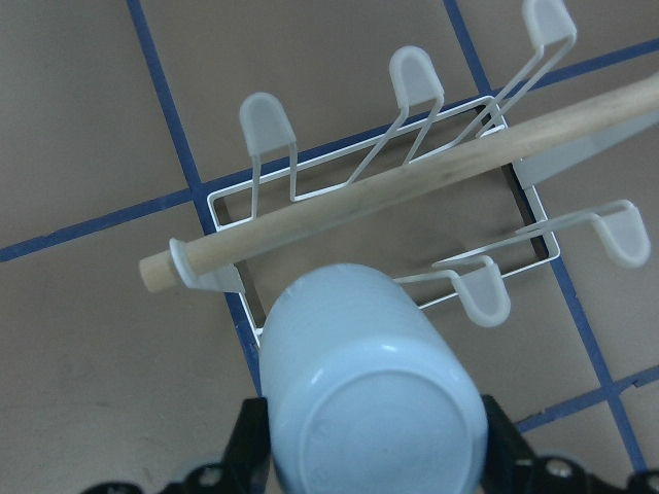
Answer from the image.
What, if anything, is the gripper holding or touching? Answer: The gripper is holding a rounded, cup-like object.
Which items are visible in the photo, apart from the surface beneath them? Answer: A light blue cup-like object, a white wire rack, a wooden rod and a black gripper
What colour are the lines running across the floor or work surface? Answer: Dark blue
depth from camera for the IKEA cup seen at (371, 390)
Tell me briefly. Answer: 12.9 cm.
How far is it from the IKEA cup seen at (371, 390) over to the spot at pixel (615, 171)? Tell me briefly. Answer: Around 32.9 cm, point to point.
